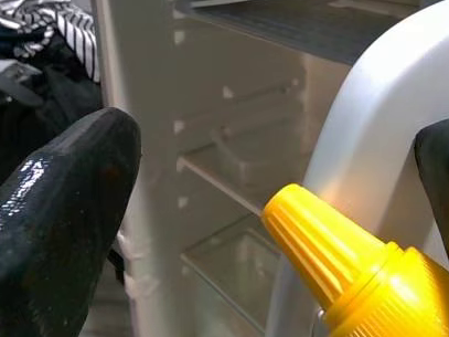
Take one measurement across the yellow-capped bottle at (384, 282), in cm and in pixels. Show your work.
Real size ≈ 2.3 cm
Endpoints: (320, 316), (429, 259)
Size in pixels = √((429 − 320)² + (316 − 259)²) = 123 px
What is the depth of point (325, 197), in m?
0.101
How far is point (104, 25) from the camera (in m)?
0.502
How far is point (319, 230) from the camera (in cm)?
8.7
